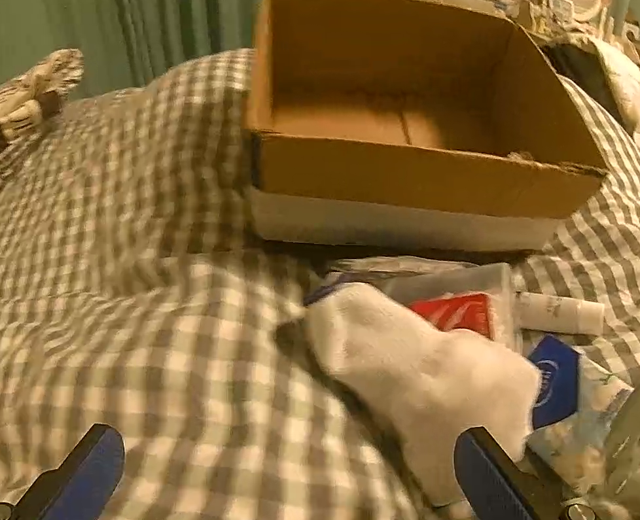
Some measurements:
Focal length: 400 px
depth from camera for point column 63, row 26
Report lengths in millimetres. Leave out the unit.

1163

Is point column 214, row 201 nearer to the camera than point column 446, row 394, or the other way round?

point column 446, row 394

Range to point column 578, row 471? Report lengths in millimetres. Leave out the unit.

125

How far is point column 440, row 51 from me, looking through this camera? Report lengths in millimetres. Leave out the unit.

317

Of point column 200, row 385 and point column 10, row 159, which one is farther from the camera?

point column 10, row 159

